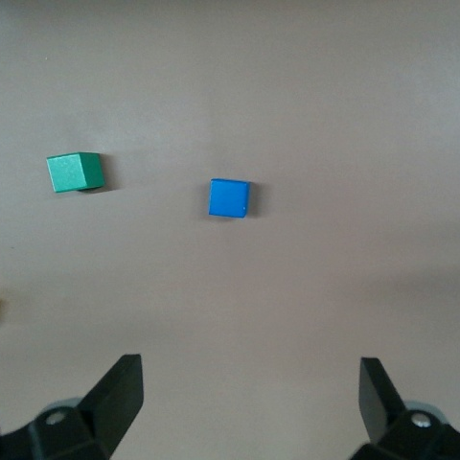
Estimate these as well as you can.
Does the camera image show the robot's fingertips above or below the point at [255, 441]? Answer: above
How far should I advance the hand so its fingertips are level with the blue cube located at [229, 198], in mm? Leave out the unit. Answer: 358
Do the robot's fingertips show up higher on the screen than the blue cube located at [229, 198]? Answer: no
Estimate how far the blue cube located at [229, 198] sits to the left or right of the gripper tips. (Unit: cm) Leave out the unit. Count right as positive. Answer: -5.4
